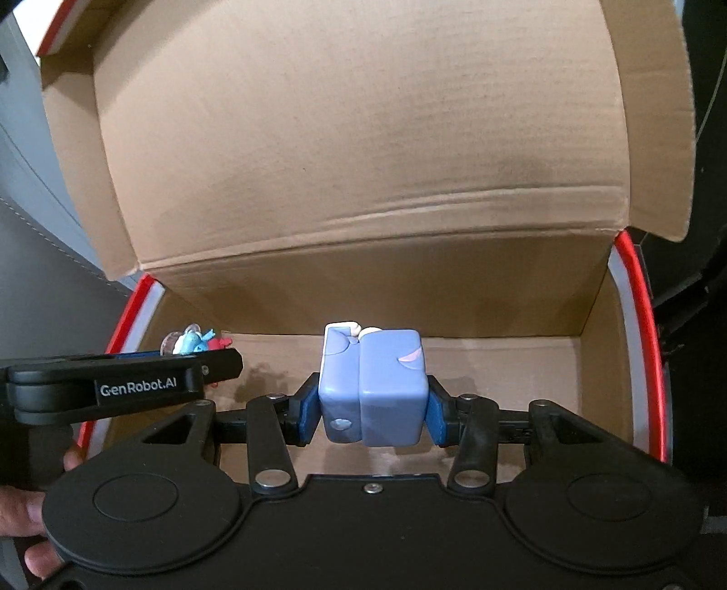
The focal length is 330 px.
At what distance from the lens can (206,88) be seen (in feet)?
0.444

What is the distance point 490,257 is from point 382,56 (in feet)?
0.317

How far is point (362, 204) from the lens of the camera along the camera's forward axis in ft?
0.476

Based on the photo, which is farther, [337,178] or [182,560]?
[337,178]

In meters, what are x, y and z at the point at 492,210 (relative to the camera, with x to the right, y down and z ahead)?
(0.047, -0.035, 0.126)

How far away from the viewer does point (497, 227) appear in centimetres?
12.9

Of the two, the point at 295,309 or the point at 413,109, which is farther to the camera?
the point at 295,309

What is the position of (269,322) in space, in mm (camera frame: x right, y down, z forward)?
(-85, 19, 265)

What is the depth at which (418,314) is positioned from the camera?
0.206m

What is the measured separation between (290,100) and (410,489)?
149 millimetres

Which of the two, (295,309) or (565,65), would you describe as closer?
(565,65)

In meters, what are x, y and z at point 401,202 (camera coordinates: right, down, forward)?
(0.011, -0.040, 0.139)

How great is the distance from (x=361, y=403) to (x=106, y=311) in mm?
269

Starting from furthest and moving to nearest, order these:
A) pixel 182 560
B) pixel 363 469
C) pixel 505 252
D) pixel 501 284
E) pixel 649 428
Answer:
pixel 363 469 > pixel 501 284 > pixel 505 252 > pixel 649 428 > pixel 182 560

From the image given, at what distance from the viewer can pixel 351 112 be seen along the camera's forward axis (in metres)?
0.124

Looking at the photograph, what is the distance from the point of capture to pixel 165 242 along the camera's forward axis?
20.4cm

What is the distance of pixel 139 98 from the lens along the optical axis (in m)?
0.150

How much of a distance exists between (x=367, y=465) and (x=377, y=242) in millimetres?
147

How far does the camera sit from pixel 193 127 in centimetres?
15.0

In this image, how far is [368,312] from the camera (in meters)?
0.217

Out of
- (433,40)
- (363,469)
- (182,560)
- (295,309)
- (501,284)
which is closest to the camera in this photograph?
(182,560)

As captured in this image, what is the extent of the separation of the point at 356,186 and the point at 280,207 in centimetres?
4.3
